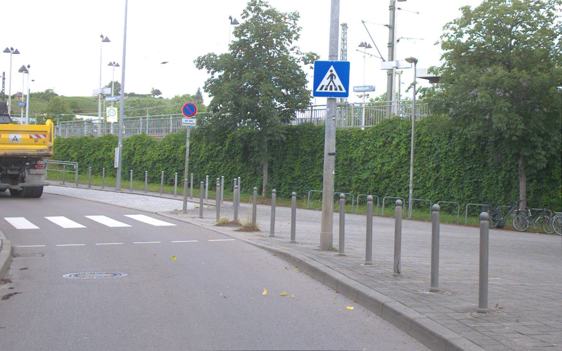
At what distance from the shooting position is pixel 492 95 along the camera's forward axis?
1346 inches

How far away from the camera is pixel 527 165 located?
38432 mm

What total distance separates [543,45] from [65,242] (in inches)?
879

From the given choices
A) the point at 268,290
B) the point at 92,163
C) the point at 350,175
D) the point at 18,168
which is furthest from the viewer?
the point at 92,163

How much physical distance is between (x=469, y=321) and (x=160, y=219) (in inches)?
649

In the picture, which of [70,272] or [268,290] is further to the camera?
[70,272]

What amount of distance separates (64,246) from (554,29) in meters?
24.0

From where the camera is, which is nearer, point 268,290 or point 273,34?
point 268,290

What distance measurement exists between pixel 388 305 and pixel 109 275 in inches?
197

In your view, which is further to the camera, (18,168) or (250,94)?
(250,94)

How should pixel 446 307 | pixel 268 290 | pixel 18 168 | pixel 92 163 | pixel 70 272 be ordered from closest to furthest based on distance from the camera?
pixel 446 307 < pixel 268 290 < pixel 70 272 < pixel 18 168 < pixel 92 163

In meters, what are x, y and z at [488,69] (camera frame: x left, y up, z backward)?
(-7.43, 3.59, -35.48)

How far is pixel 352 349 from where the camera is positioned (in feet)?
27.3

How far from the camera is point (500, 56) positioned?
3589 centimetres

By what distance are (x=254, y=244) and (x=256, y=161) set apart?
30.1 meters

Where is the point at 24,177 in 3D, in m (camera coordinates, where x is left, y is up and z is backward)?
(8.85, -0.20, -34.79)

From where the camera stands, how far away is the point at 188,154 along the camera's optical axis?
166 ft

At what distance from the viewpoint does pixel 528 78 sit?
3464 cm

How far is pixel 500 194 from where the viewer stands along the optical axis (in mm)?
39221

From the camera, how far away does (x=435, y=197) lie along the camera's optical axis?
41145 millimetres

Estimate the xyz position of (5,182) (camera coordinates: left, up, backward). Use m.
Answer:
(9.23, -0.35, -33.75)

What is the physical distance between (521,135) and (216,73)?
1418 centimetres

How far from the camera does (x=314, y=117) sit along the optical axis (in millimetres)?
46447
